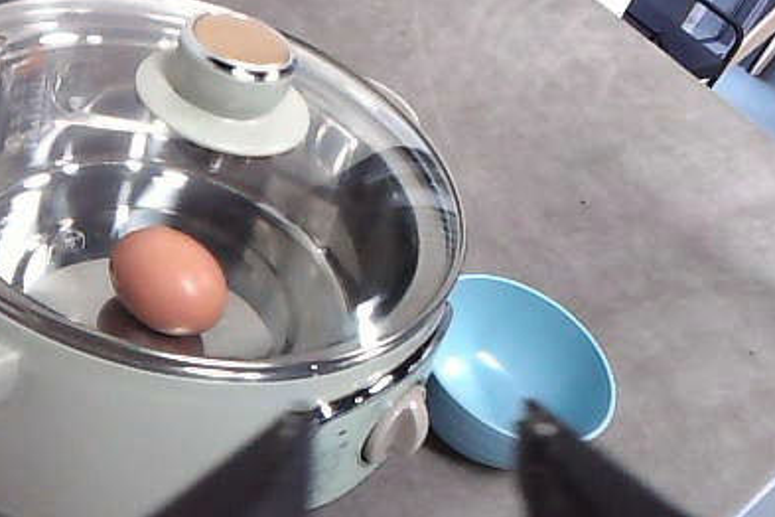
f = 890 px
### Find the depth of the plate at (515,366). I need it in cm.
~52.7 cm.

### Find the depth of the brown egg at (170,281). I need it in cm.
~38.9 cm.

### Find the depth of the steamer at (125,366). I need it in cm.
~28.6 cm.

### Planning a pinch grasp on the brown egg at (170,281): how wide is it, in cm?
~5.5 cm.

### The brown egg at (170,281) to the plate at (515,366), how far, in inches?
~8.8 in.

